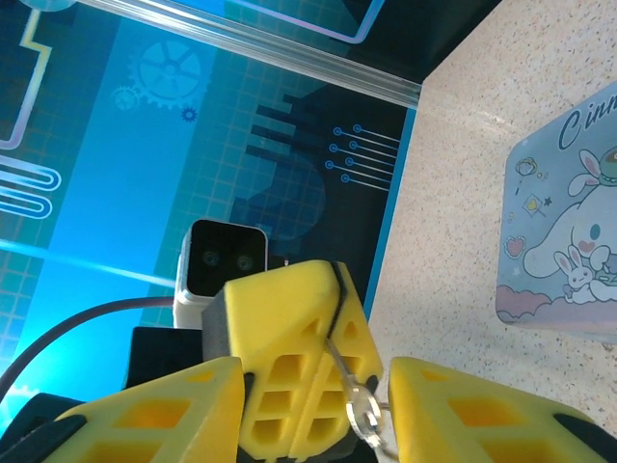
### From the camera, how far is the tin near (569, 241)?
20.1 cm

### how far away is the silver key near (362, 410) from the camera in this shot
9.3 cm

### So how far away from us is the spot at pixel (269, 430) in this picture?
11.8 cm

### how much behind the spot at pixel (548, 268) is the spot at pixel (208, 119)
53.6 cm

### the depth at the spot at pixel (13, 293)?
66.6 cm

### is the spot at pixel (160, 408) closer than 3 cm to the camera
no

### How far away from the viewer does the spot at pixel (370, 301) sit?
73.7 cm

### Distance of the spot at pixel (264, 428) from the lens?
11.8 cm

